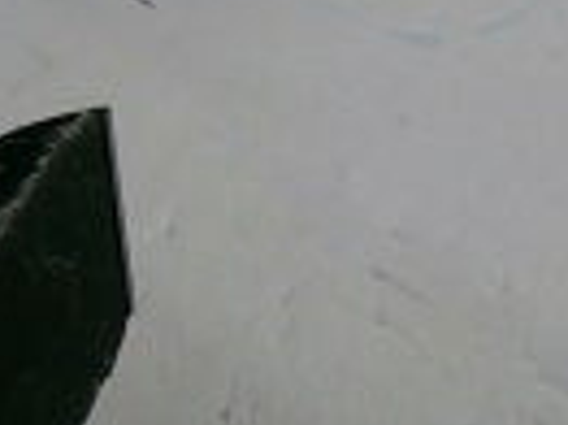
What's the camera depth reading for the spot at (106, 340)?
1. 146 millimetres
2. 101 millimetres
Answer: 2
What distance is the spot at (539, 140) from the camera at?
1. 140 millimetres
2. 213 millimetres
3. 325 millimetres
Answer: 2
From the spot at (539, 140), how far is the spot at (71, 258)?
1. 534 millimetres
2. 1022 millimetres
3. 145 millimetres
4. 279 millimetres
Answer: 3
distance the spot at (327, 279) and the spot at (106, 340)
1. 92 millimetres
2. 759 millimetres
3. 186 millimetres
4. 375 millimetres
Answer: 1
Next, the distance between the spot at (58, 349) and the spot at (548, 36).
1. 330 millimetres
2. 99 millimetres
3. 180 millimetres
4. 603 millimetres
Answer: 3
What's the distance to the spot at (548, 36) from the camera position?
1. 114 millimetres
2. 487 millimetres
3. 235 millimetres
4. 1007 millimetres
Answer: 3
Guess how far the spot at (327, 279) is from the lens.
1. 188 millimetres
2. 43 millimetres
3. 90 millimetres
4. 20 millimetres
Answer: 1
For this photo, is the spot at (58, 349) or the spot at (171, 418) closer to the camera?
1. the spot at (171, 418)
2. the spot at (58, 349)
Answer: 2
